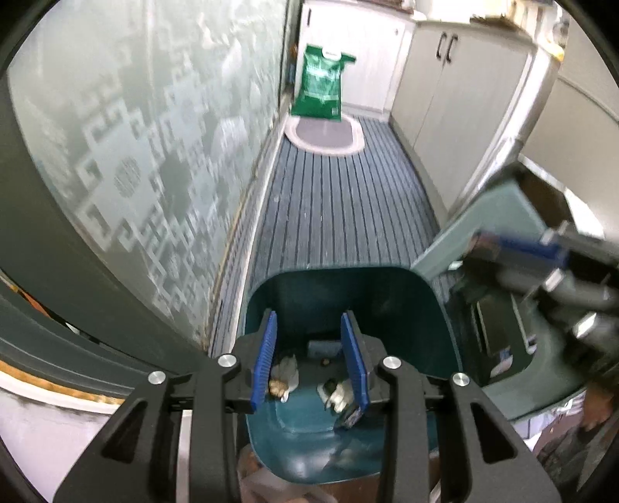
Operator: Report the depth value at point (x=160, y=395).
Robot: 55 mm.
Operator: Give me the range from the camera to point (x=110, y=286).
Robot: 115 mm.
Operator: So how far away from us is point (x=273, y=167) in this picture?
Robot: 784 mm.
